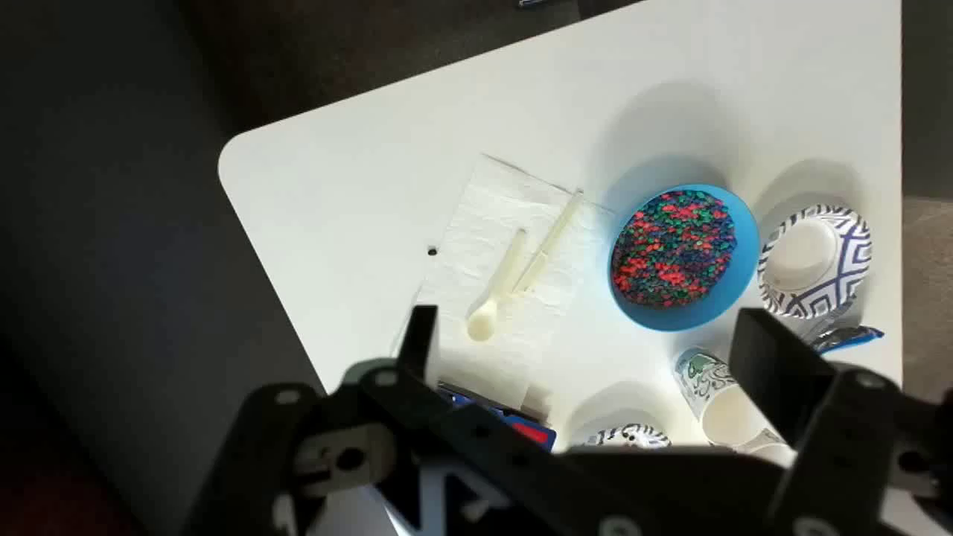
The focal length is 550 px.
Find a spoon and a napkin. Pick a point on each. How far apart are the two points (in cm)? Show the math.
Spoon: pixel (481, 321), depth ≈ 67.0 cm
Napkin: pixel (511, 202), depth ≈ 62.1 cm
Offset across the image ≈ 14.4 cm
Depth offset = 67.0 − 62.1 = 4.9 cm
Total distance = √(offset across the image² + depth offset²) = √(14.4² + 4.9²) = 15.2 cm
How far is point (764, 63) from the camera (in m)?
0.599
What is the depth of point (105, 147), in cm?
76.6
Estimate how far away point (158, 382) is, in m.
0.901
